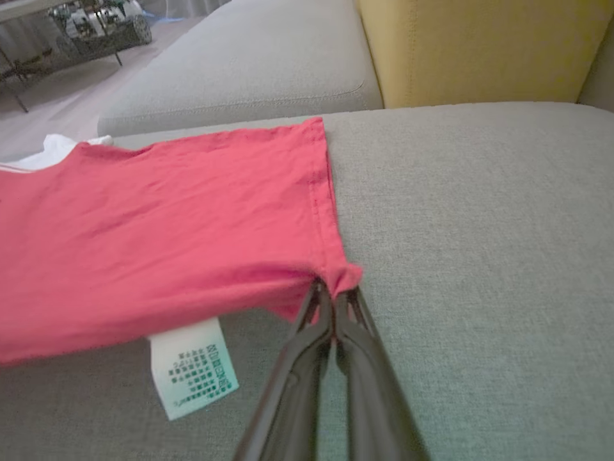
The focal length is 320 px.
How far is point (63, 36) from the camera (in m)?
2.238
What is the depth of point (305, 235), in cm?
21.5
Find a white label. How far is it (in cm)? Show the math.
Pixel: (191, 369)
Endpoints: (179, 328), (203, 407)
Span in the image = √((203 − 179)² + (407 − 328)²) = 83 px
True span ≈ 4.3 cm
Depth = focal length × true span ÷ span in the image = 320 × 4.3 ÷ 83 = 16.6 cm
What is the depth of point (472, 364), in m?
0.174
